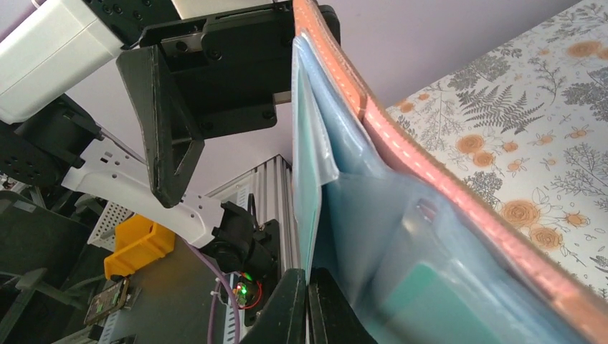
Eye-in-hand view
Q1. What is the depth value of the spot at pixel (x=561, y=255) in inches? Round it.
A1. 13 in

Q2. So how far is the spot at pixel (x=5, y=145) from the spot at pixel (x=117, y=49) in inches? Round it.
A2. 7 in

Q3. The spot at pixel (x=31, y=326) and the spot at pixel (x=577, y=34): distance in inches? Round it.
A3. 100 in

